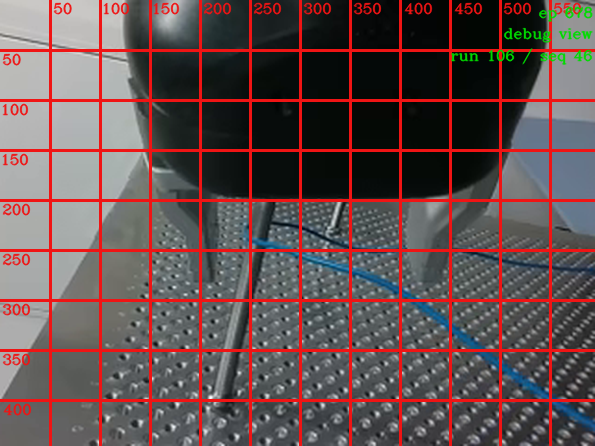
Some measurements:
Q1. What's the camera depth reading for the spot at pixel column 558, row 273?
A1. Roughly 71.5 centimetres.

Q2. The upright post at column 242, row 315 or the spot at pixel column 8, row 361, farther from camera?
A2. The farther one is the spot at pixel column 8, row 361.

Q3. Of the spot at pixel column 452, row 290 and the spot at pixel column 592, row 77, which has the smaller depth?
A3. The nearer one is the spot at pixel column 452, row 290.

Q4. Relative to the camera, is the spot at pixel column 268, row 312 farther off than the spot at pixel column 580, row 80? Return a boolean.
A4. False

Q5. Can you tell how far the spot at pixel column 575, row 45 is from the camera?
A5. Approximately 144.6 centimetres.

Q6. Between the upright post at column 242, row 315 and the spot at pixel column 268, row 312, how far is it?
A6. Around 14.7 centimetres.

